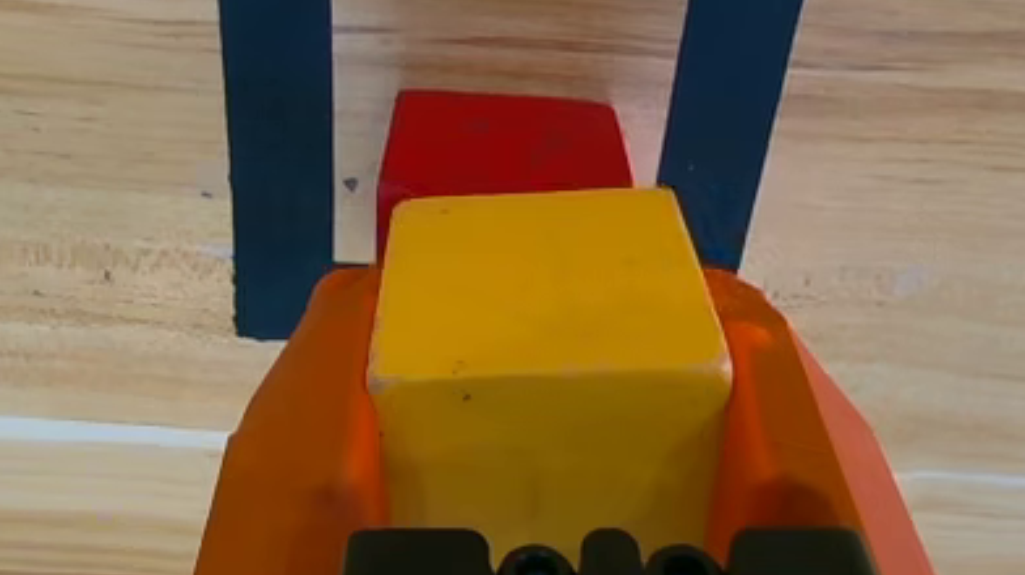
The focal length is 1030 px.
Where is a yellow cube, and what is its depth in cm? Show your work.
Pixel: (545, 356)
Opposite edges: (367, 375), (730, 375)
Apparent span = 730 - 367 = 363 px
Actual span ≈ 4.0 cm
Distance from the camera = focal length × actual span / apparent span = 1030 × 4.0 / 363 = 11.3 cm
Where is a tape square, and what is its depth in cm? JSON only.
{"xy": [273, 69], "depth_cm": 18.5}
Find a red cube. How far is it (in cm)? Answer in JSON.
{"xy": [503, 145], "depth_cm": 17.6}
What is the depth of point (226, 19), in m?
0.18
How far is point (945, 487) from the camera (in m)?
0.24
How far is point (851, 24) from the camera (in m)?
0.18
